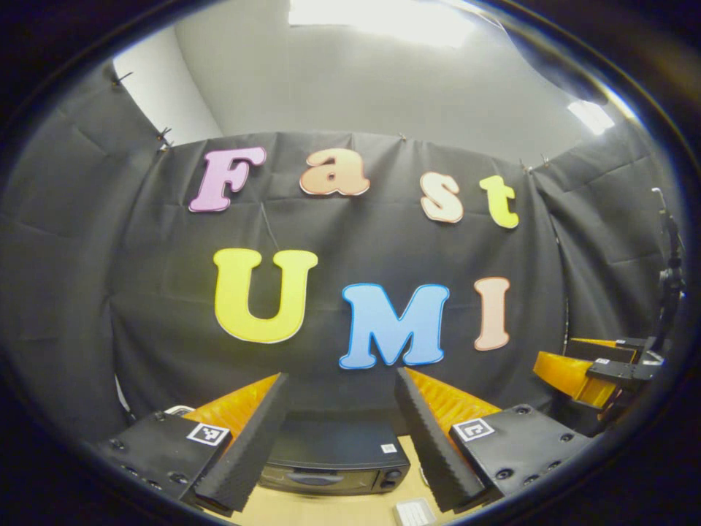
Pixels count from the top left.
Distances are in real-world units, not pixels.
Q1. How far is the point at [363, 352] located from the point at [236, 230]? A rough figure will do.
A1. approximately 62 cm

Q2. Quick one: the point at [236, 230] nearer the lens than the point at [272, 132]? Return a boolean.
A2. true

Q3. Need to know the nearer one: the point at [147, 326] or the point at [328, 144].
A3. the point at [147, 326]

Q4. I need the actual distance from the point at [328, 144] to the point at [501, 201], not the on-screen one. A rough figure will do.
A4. approximately 79 cm

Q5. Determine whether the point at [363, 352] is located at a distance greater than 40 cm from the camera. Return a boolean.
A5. true

